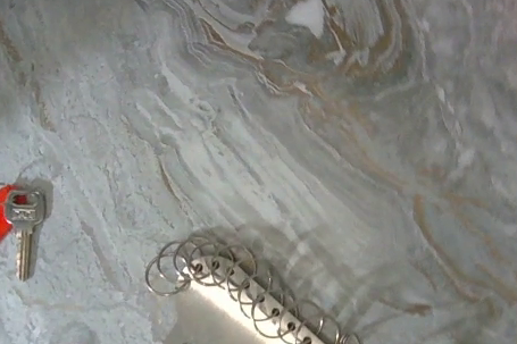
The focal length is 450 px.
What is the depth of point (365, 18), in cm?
21.3
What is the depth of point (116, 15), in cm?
25.4
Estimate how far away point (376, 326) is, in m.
0.201
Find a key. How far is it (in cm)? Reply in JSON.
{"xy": [23, 204], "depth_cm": 25.7}
